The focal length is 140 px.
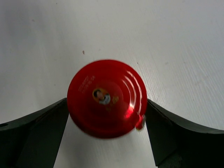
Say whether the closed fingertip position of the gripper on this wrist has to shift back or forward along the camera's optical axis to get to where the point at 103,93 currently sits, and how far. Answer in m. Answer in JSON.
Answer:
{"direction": "back", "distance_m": 0.040}

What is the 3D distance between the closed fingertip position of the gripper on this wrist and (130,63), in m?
0.121

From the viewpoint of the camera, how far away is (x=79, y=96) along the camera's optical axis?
11.0cm

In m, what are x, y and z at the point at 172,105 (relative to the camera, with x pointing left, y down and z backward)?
(-0.105, 0.035, -0.238)

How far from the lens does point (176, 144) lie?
0.075 metres

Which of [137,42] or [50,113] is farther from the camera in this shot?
[137,42]

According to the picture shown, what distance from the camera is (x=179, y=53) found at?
248mm

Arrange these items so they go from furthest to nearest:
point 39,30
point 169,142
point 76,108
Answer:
point 39,30, point 76,108, point 169,142

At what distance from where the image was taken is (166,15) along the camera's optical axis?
10.07 inches

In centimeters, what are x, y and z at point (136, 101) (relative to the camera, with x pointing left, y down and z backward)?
(-1.9, 1.2, -10.8)

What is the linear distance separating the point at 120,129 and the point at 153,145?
3.4 cm

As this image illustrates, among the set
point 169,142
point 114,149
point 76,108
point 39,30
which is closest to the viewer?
point 169,142

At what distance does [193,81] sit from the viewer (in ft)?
0.792

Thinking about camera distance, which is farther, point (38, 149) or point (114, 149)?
point (114, 149)

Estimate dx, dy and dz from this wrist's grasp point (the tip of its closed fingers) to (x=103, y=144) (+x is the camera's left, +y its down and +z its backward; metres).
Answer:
(0.008, 0.084, -0.086)

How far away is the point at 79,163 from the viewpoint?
234 millimetres

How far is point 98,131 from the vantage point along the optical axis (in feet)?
0.351

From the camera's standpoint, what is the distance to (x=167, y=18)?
25.5 centimetres

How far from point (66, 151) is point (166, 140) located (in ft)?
0.665

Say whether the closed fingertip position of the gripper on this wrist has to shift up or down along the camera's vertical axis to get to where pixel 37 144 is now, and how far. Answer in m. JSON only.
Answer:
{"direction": "down", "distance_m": 0.020}

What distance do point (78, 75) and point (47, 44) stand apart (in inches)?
7.32

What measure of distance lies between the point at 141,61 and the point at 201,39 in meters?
0.118

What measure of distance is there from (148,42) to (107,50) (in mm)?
78

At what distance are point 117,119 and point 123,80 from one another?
31 mm

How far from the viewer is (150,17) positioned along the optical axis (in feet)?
0.842

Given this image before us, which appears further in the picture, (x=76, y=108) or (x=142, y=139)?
(x=142, y=139)

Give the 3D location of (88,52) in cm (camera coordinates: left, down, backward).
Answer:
(4.4, -6.2, -25.3)
